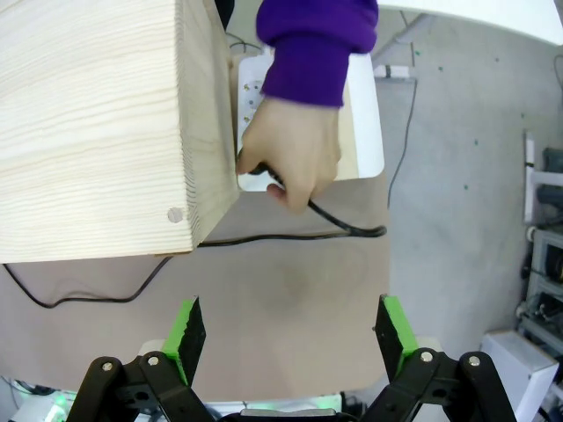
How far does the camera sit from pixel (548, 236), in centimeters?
~129.6 centimeters

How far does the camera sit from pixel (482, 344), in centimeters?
~160.1 centimeters

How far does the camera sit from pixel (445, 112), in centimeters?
~137.5 centimeters

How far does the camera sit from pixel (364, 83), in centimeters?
~42.1 centimeters

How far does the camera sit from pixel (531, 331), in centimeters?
~139.9 centimeters

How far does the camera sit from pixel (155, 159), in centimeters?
~14.9 centimeters

